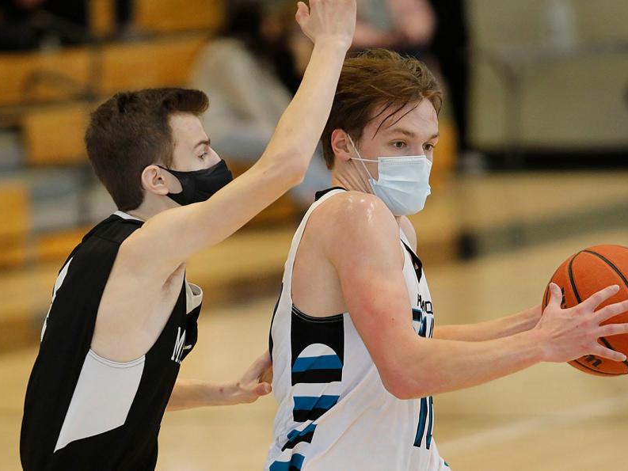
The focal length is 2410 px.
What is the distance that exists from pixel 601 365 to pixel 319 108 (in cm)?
96

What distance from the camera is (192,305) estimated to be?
515cm

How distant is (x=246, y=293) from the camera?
14791 mm

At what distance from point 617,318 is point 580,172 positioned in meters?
20.4

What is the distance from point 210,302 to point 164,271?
9759mm

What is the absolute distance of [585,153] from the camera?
26.1 metres

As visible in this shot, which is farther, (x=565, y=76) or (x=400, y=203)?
(x=565, y=76)

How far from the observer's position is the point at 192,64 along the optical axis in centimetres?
2155

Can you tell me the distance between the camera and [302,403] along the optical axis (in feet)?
15.6

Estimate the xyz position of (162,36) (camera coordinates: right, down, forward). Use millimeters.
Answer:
(-1431, -1888, 22773)

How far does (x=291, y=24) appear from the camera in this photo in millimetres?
20579

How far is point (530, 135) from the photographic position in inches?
1043

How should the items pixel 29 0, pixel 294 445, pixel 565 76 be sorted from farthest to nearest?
pixel 565 76
pixel 29 0
pixel 294 445

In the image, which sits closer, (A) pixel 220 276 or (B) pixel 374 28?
(A) pixel 220 276

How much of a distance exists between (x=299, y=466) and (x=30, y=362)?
23.5 ft

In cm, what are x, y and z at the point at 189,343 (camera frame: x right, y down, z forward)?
(-27, 23, 520)

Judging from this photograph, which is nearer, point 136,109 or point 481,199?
point 136,109

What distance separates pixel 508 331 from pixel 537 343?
1.15 metres

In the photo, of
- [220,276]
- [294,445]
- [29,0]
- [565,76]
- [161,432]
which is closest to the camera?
[294,445]

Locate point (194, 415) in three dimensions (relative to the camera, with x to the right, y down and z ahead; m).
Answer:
(-0.51, 0.76, 10.19)

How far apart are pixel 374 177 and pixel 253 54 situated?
14.4 meters

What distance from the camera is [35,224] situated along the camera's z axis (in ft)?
59.6

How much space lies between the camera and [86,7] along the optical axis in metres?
21.1
